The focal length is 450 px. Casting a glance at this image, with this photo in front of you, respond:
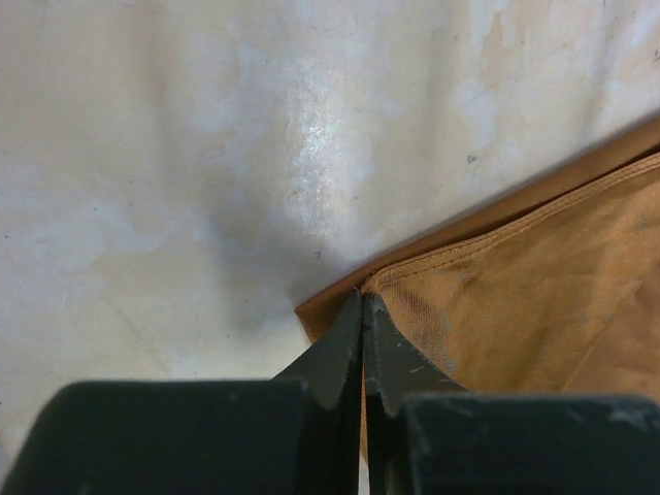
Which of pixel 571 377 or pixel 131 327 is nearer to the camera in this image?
pixel 131 327

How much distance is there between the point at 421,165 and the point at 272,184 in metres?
0.051

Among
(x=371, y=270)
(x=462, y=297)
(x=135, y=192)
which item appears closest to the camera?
(x=135, y=192)

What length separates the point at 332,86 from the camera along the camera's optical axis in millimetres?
123

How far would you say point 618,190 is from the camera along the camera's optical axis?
0.597 ft

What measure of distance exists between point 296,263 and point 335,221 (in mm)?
18

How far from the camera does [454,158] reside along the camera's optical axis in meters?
0.151

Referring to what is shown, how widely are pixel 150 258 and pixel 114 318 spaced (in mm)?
19

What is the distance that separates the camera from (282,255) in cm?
13.8

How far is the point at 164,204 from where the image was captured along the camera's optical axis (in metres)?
0.118

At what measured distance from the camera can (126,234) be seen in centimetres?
11.7

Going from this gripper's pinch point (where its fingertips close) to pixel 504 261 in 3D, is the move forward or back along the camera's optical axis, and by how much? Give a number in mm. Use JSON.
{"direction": "forward", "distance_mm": 29}

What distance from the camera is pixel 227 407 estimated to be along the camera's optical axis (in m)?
0.033

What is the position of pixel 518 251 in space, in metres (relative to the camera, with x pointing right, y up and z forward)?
(0.078, -0.001, 0.178)

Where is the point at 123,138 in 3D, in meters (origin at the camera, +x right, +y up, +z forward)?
(-0.048, 0.026, 0.108)

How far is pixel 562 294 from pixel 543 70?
4.12 inches

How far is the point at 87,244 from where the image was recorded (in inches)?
4.52

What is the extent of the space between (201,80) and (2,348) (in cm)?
8.3

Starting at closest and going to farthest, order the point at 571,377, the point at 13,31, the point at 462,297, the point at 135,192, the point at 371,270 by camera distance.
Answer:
the point at 13,31
the point at 135,192
the point at 371,270
the point at 462,297
the point at 571,377

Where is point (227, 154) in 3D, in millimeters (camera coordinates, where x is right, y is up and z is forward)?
(-27, 24, 119)

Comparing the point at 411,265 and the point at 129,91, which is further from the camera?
the point at 411,265

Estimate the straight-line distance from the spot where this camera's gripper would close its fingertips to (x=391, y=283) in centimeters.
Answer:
1.4

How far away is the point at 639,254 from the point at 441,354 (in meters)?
0.118

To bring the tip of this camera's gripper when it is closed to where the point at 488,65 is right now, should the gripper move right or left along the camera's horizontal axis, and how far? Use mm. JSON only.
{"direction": "right", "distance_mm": 40}

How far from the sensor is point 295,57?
0.116 m

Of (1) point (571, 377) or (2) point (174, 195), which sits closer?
(2) point (174, 195)

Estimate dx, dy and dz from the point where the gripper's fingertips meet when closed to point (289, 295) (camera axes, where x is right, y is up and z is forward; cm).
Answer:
(-2.5, 0.4, -0.3)
